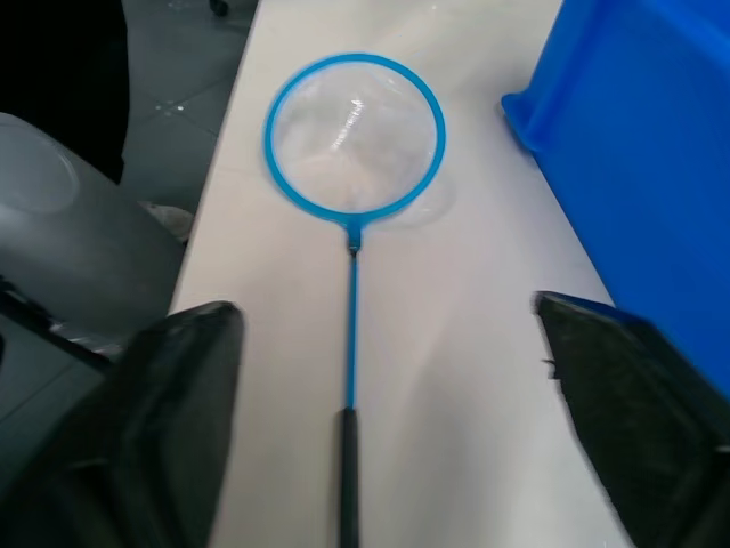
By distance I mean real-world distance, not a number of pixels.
how far away is pixel (311, 171) from pixel (373, 194) approximately 1.2 inches
Is pixel (373, 194) out past 10 inches from the camera? no
Give me the range from the camera to pixel (311, 171). approximately 8.2 inches
How far away from the viewer does pixel (332, 155) sit? approximately 8.3 inches
How far is pixel (438, 381) from pixel (332, 155)? approximately 4.6 inches
Estimate the distance between the camera and pixel (382, 281). approximately 7.2 inches
